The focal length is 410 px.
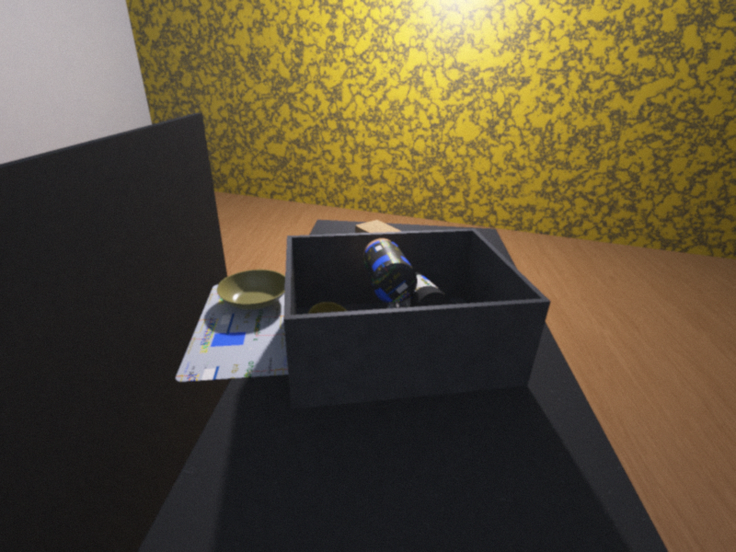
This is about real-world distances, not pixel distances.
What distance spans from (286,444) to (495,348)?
13.76 inches

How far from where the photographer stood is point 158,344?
3.623ft

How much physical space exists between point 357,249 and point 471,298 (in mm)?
275

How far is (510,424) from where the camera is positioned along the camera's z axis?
2.056 ft

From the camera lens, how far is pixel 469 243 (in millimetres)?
887

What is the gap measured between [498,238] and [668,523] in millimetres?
998

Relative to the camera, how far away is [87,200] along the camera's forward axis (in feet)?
2.691

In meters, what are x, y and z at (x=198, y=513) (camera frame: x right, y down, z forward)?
(-0.205, 0.287, 0.494)

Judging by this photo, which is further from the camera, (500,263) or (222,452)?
(500,263)

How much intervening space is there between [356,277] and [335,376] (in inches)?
11.80

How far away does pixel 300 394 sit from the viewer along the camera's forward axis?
63.1 cm

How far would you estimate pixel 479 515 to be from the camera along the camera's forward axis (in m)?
0.500

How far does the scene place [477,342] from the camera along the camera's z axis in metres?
0.639

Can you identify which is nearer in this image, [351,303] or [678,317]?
[351,303]

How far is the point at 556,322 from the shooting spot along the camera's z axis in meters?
2.171

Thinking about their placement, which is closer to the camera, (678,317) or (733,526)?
(733,526)

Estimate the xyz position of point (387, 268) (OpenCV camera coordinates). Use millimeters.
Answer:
(32, -13, 655)
